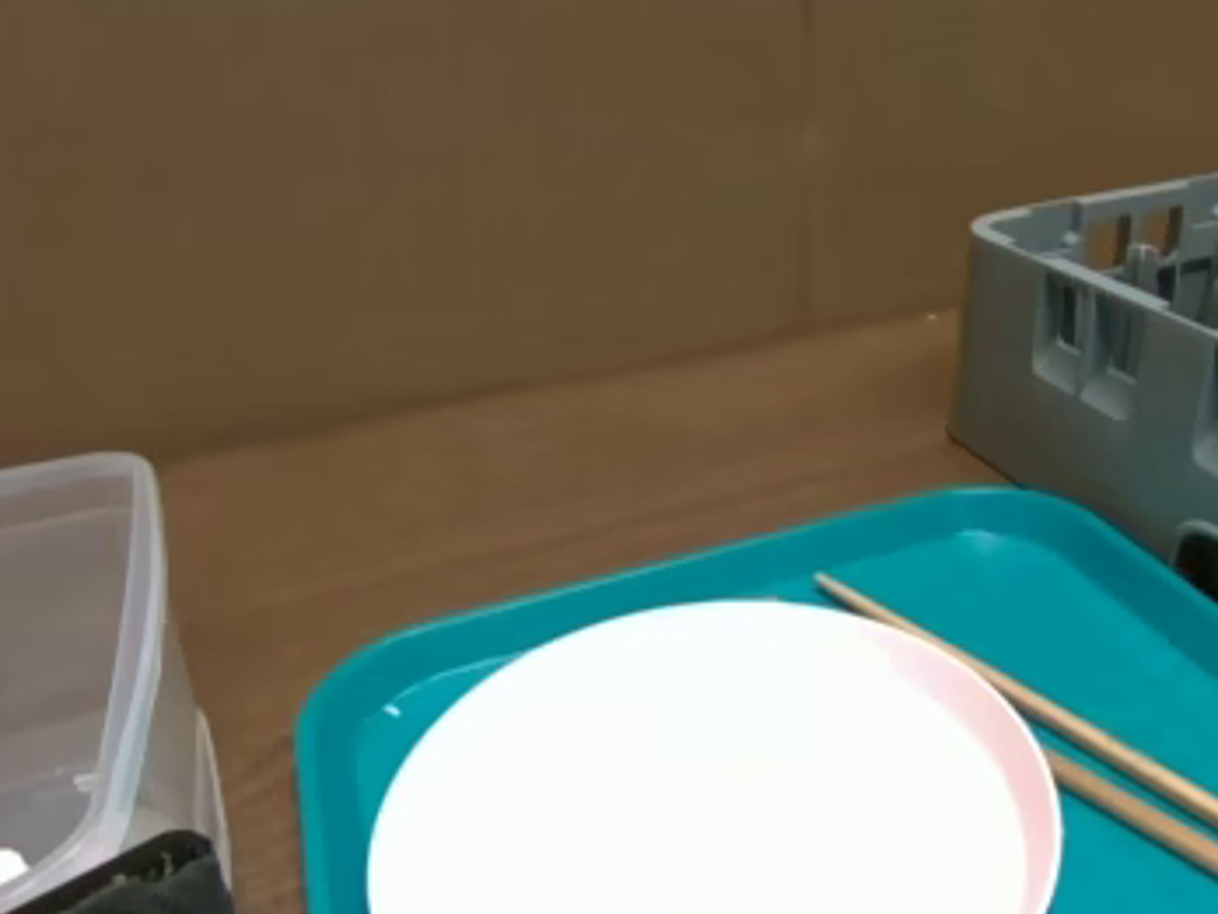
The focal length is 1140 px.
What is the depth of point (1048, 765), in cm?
34.6
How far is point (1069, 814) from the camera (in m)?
0.334
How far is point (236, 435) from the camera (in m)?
0.574
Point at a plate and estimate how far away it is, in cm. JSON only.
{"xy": [712, 870], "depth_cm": 31.3}
